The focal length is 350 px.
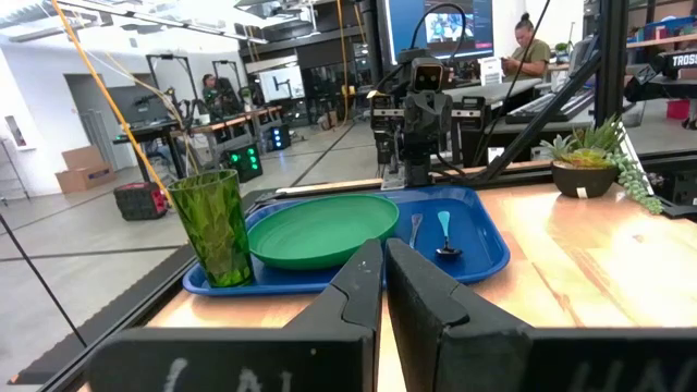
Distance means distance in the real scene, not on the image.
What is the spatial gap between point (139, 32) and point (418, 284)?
654.5cm

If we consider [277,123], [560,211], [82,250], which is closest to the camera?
[560,211]

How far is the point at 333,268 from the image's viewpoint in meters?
0.50

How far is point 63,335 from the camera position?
6.525ft

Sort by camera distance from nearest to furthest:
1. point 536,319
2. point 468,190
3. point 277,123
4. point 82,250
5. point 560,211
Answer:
point 536,319, point 560,211, point 468,190, point 82,250, point 277,123

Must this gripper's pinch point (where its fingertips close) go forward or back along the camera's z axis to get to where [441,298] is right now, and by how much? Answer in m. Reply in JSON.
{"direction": "back", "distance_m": 0.041}

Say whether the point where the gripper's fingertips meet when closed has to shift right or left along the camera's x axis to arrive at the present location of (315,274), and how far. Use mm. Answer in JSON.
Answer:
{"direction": "left", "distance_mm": 61}

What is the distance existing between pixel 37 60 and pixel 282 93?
11.534 ft

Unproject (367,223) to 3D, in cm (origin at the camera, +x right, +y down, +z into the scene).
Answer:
(2.8, 4.2, 60.7)

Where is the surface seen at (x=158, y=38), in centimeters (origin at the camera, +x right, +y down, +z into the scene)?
(-294.8, -245.6, 533.9)

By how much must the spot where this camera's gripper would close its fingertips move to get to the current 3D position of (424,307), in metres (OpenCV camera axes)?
(0.004, 0.002, -0.040)

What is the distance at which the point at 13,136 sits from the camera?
5038 mm

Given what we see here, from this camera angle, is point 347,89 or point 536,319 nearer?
point 536,319

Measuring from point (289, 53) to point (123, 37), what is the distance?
244.0 centimetres

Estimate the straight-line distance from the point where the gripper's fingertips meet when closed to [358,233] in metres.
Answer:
0.48

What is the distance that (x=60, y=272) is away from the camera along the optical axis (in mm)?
2890

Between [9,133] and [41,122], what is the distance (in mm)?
409

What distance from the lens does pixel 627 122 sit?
2.638ft

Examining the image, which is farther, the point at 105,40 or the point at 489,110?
the point at 105,40

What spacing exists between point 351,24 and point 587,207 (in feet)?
17.71

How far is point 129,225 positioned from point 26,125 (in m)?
2.91

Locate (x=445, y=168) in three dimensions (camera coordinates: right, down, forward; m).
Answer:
(0.215, -0.071, 0.803)

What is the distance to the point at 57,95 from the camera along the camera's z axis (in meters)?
5.27

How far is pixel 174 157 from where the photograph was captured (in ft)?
15.04

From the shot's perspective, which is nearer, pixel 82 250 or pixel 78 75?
pixel 82 250

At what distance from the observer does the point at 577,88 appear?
63.5cm

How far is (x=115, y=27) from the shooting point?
16.851 feet
